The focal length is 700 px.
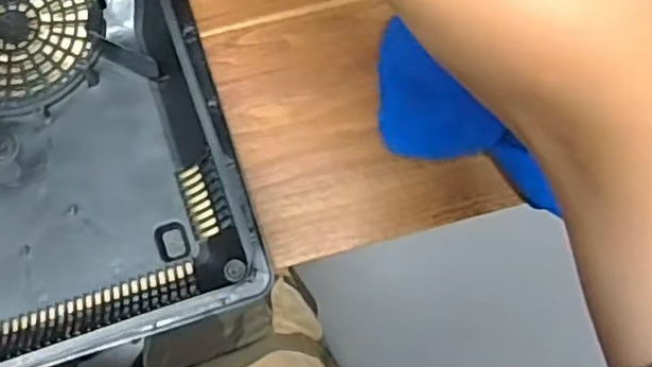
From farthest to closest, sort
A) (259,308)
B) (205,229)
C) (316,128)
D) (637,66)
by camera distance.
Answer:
1. (259,308)
2. (316,128)
3. (205,229)
4. (637,66)

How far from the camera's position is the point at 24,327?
413 millimetres

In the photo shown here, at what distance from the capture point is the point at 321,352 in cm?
70.8

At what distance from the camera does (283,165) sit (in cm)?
48.5

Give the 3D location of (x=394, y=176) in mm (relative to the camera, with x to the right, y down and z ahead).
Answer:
(44, -6, 497)

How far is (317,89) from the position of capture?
19.83 inches

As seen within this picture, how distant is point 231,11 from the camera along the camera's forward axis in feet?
1.640

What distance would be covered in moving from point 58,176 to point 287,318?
31.1 cm

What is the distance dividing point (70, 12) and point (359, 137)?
0.221 m

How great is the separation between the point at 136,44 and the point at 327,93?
140 mm

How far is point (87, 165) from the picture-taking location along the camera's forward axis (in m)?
0.440

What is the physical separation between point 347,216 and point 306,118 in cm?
7.5

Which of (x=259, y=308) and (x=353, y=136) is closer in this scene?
(x=353, y=136)

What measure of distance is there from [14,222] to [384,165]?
25.2cm

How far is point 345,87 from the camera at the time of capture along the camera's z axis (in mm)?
506

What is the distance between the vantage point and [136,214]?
1.438 ft

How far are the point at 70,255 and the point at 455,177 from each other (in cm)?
26.1

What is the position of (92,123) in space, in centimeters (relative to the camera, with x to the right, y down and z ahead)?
(-15.6, -4.0, 44.4)

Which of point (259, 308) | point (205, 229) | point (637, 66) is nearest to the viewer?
point (637, 66)

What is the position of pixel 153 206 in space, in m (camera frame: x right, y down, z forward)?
(-0.113, 0.015, 0.441)

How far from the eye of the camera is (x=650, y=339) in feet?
0.749

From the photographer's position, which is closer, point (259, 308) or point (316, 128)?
point (316, 128)

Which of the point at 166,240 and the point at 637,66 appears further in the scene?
the point at 166,240
